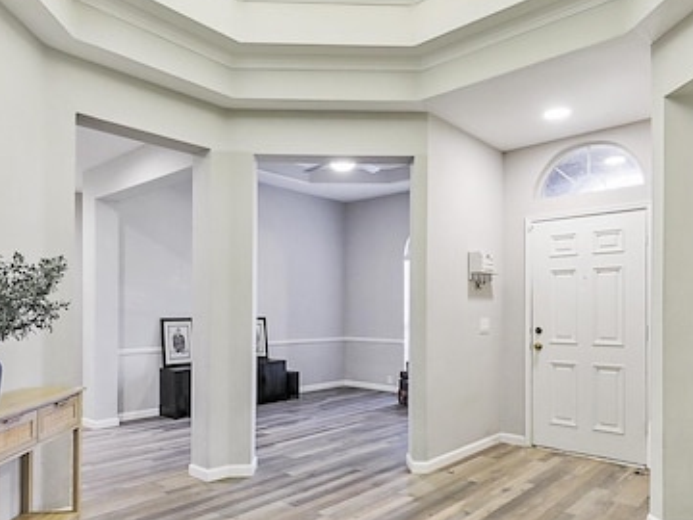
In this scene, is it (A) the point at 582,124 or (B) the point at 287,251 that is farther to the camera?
(B) the point at 287,251

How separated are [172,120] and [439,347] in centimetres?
261

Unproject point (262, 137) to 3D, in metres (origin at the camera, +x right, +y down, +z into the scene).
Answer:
(-0.64, -0.91, 4.10)

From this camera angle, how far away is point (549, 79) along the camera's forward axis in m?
3.58

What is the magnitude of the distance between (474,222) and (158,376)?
4.09m

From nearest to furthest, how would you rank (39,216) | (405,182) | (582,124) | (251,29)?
(39,216) < (251,29) < (582,124) < (405,182)

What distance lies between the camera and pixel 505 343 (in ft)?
16.0

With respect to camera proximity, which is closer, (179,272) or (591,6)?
(591,6)

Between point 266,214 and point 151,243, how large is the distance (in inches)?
72.4

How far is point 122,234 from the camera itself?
5.99m

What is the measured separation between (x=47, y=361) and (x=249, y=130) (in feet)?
7.11

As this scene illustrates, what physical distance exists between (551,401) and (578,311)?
0.84 metres

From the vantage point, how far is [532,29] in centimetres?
335

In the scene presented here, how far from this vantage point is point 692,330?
2895 mm

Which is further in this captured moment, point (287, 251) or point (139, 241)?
point (287, 251)

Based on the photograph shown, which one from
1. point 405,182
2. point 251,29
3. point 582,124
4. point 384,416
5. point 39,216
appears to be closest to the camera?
point 39,216

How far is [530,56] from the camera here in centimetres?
338

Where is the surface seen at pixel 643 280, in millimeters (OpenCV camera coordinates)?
(2361, 180, 4160)

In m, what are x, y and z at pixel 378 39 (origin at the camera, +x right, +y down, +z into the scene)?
(0.21, -1.47, 3.70)

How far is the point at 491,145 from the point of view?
4.89m

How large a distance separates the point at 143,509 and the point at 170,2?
3.12 meters

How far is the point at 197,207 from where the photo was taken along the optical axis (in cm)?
406

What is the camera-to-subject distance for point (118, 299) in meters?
5.87
